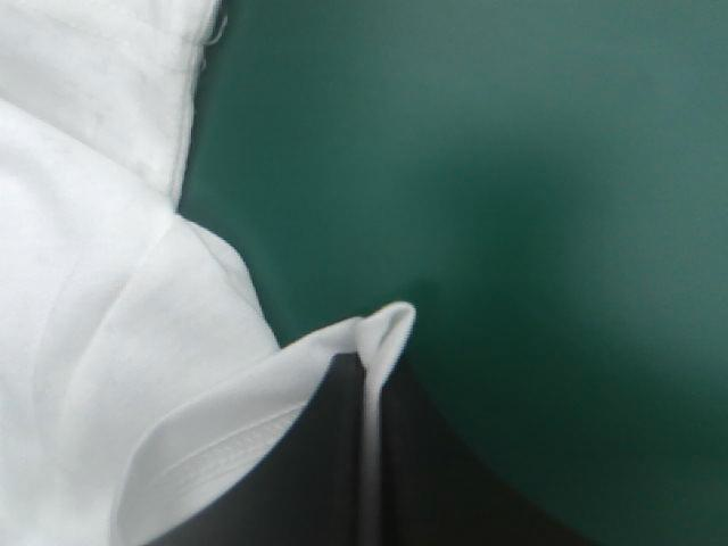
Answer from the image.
Based on this photo, what's the distance between the T-shirt located at (126, 342) and the spot at (605, 404)?
A. 11.0 centimeters B. 17.4 centimeters
A
Which of the two, the spot at (605, 404) or the spot at (545, 514), is further from the camera?
A. the spot at (605, 404) B. the spot at (545, 514)
A
Is the T-shirt located at (126, 342) in excess of 7 centimeters from the lens?
A. Yes B. No
A
Can you tell if the spot at (40, 334) is more than 8 centimeters away from the camera?
A. Yes B. No
A
